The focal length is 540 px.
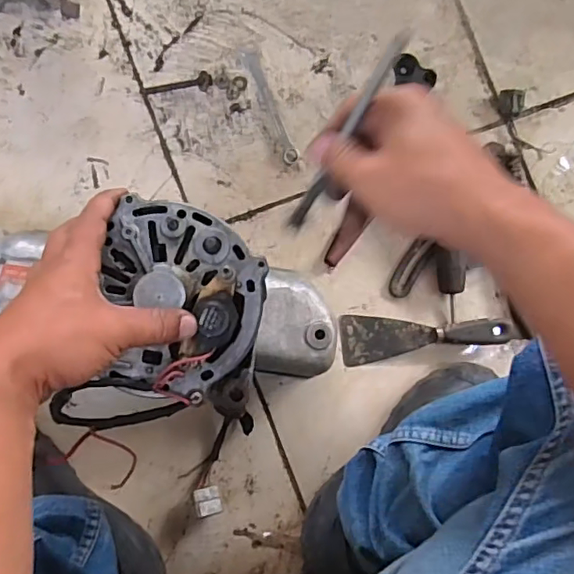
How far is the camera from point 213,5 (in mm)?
633

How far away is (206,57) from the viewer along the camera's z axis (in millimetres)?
629

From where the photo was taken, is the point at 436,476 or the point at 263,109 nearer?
the point at 436,476

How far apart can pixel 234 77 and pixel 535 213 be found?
0.465 meters

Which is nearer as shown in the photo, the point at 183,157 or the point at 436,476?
the point at 436,476

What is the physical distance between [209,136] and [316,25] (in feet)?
0.607

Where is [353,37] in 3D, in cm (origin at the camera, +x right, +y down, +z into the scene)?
(8.0, -29.9, 65.0)

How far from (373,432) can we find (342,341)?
11.1cm

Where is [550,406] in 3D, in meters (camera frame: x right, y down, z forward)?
(0.161, 0.073, 0.332)

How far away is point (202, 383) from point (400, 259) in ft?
1.141

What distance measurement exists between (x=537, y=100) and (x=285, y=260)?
0.379 m

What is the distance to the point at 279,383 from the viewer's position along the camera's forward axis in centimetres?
62.2

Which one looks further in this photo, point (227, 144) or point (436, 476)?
point (227, 144)

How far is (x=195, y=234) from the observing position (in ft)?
1.251

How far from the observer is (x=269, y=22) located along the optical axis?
64.1cm

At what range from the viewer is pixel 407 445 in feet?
1.520

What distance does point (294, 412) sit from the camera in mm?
623

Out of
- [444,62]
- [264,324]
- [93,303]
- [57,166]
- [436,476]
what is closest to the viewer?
[93,303]

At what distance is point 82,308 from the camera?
0.314 metres

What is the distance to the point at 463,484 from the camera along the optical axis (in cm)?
40.4

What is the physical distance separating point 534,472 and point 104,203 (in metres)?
0.312

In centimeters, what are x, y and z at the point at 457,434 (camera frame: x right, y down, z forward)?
(14.1, 12.2, 45.0)

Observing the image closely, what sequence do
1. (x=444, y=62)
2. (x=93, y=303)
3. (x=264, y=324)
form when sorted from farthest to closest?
1. (x=444, y=62)
2. (x=264, y=324)
3. (x=93, y=303)
